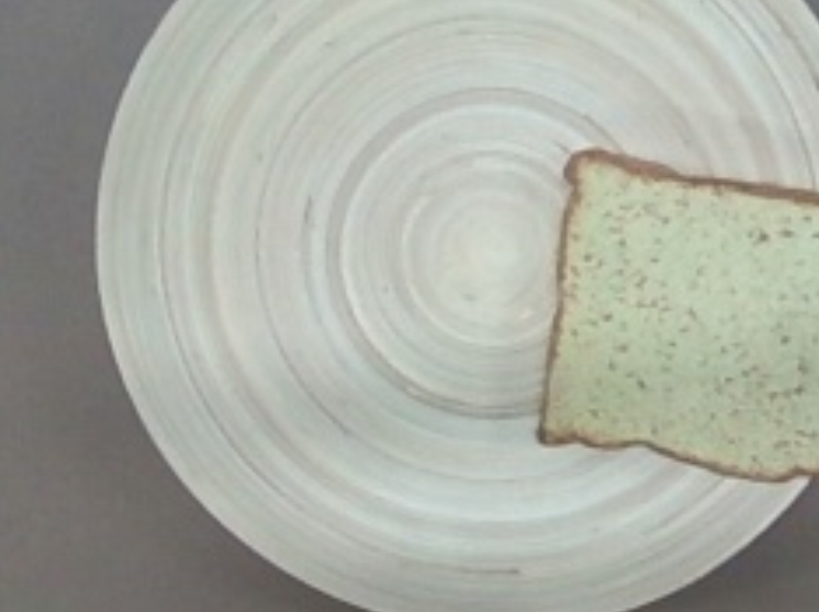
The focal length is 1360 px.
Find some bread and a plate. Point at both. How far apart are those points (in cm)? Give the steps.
Bread: pixel (743, 326), depth ~ 50.4 cm
Plate: pixel (355, 117), depth ~ 52.3 cm
Difference in the image plane ~ 16.8 cm
Depth difference = 52.3 - 50.4 = 1.9 cm
Total distance = sqrt(difference in the image plane**2 + depth difference**2) = sqrt(16.8**2 + 1.9**2) = 16.9 cm
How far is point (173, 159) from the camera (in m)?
0.511
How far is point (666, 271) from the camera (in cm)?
50.8
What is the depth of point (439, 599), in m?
0.551
